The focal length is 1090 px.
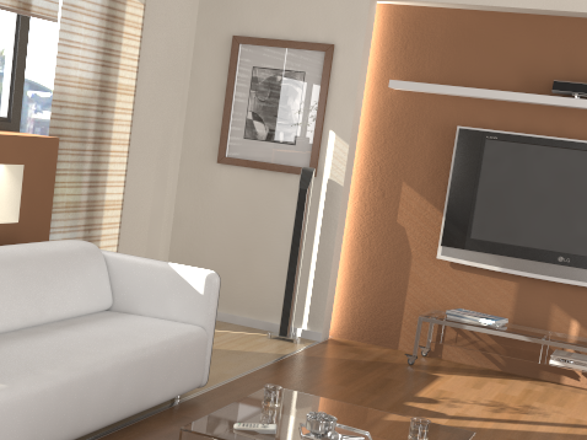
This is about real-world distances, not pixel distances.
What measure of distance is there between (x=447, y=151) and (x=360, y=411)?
3.24 metres

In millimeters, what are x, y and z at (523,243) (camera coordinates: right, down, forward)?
(1470, 160, 7173)

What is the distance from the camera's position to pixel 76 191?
6.48 metres

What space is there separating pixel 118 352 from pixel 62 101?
82.2 inches

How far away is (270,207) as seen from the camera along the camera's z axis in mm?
7584

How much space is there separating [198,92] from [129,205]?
1.06 metres

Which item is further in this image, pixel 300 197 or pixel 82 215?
pixel 300 197

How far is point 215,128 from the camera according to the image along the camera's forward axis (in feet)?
25.3

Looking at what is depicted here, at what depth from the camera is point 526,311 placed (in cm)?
727

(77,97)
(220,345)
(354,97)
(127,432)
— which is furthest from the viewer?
(354,97)

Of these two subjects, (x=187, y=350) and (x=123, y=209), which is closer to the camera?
(x=187, y=350)

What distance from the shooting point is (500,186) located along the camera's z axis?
7212 mm

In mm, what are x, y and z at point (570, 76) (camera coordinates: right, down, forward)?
(1735, -895, 7136)

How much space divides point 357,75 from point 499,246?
145 centimetres

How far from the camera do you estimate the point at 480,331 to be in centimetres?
693

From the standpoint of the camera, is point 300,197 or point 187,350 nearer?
point 187,350

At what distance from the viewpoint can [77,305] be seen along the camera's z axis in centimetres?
527

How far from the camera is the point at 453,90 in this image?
7.19 m

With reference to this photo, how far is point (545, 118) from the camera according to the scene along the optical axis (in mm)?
7194

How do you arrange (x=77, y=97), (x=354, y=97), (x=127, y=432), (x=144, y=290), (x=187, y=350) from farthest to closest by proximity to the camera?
(x=354, y=97) → (x=77, y=97) → (x=144, y=290) → (x=187, y=350) → (x=127, y=432)

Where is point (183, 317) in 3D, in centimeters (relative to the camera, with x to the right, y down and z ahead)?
(-56, 50, 549)

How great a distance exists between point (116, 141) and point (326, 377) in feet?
6.52

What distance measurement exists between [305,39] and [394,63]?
62 cm
